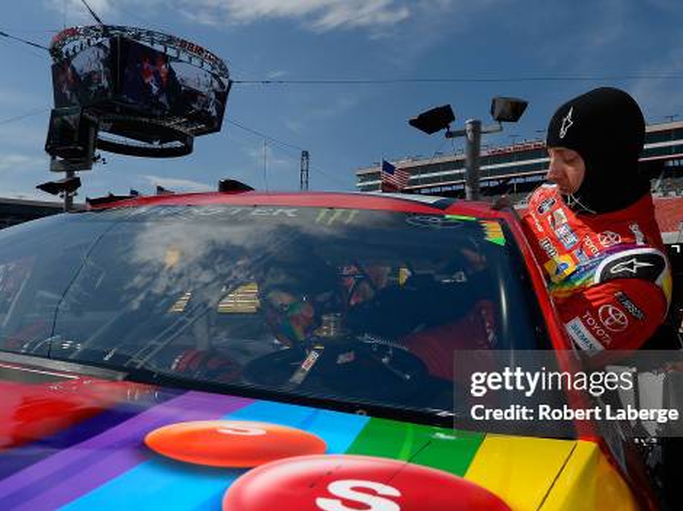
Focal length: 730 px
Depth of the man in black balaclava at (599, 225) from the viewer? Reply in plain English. The man in black balaclava at (599, 225) has a depth from the camera of 219.4 cm.
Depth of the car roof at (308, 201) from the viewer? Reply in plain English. The car roof at (308, 201) has a depth from the camera of 195.0 cm.
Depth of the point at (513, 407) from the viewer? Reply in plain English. The point at (513, 407) has a depth from the camera of 139.1 cm.
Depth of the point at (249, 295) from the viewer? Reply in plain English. The point at (249, 295) has a depth from the camera of 177.6 cm.
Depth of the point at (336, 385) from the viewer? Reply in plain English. The point at (336, 385) has a depth from the camera of 149.3 cm.
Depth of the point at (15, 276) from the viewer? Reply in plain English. The point at (15, 276) has a depth from the camera of 193.5 cm.
